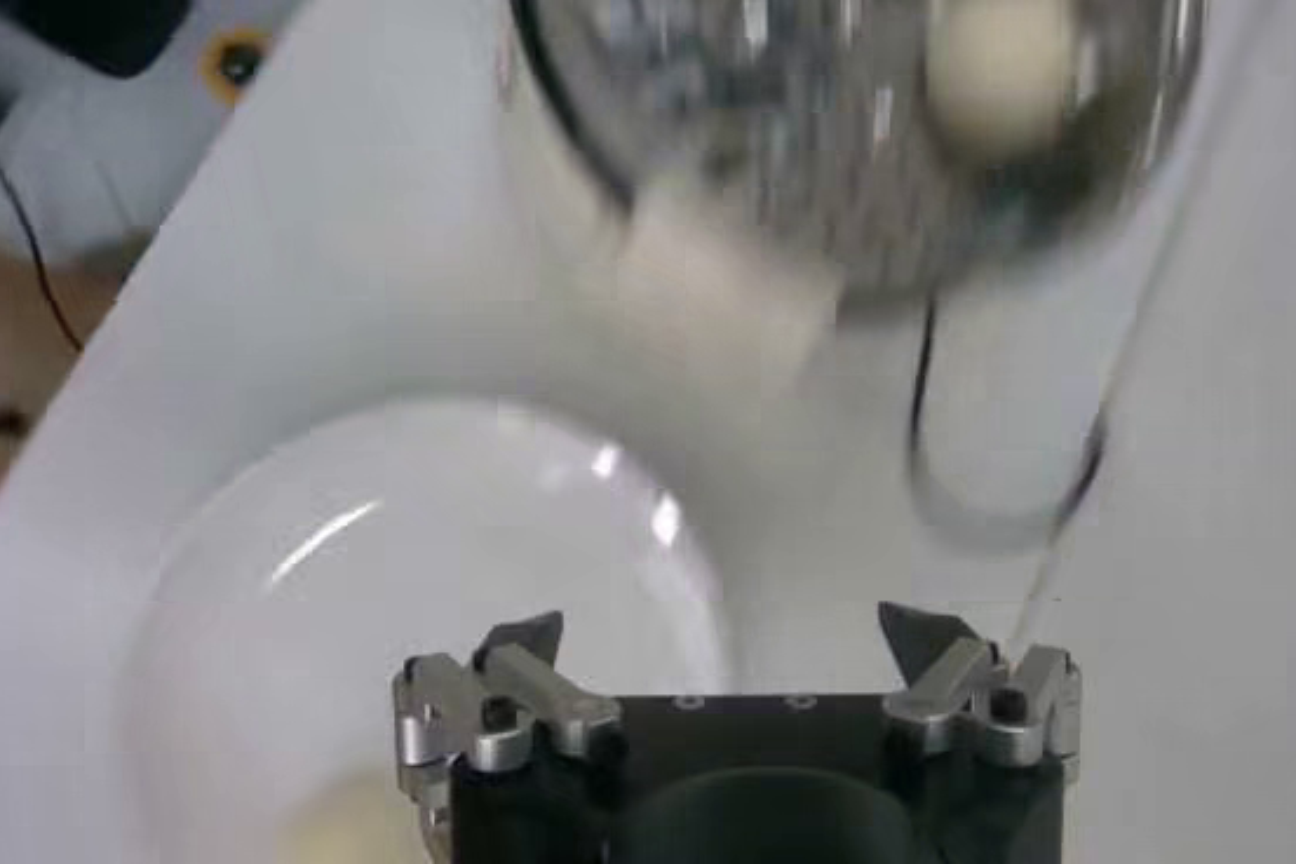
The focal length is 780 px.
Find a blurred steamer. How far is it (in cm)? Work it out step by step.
Location: (848, 139)
Opposite edges: (581, 156), (1163, 156)
Apparent size = 1163 - 581 = 582 px
True size: about 24.8 cm
Distance from the camera = focal length * true size / apparent size = 780 * 24.8 / 582 = 33.2 cm
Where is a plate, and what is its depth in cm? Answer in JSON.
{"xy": [407, 588], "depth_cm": 42.6}
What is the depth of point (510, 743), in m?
0.14
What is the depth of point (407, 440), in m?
0.41
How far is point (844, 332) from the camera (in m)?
0.52
